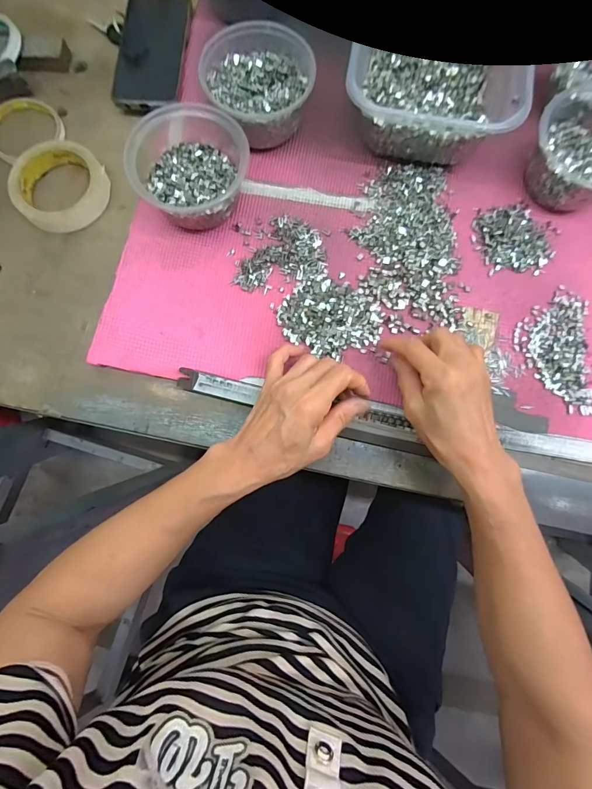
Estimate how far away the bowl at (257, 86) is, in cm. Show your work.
Edges: (257, 20), (257, 150)
True span ≈ 14.1 cm
Apparent span = 150 - 20 = 130 px
Focal length ≈ 370 px
Depth = focal length · true span / apparent span = 370 · 14.1 / 130 = 40.1 cm
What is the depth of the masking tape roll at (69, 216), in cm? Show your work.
Edges: (7, 186), (111, 186)
True span ≈ 11.5 cm
Apparent span = 111 - 7 = 104 px
Depth = focal length · true span / apparent span = 370 · 11.5 / 104 = 40.9 cm
